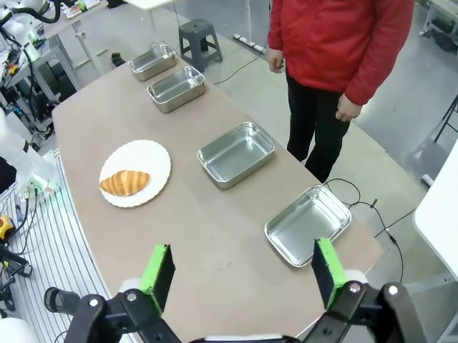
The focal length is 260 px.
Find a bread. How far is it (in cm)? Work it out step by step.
Location: (125, 183)
Edge pixels: (124, 170), (124, 196)
Size in the image = 196 - 170 = 26 px
True size: about 7.0 cm
Depth = focal length * true size / size in the image = 260 * 7.0 / 26 = 70.0 cm
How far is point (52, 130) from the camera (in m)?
2.12
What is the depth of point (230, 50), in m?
2.53
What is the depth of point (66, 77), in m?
2.08
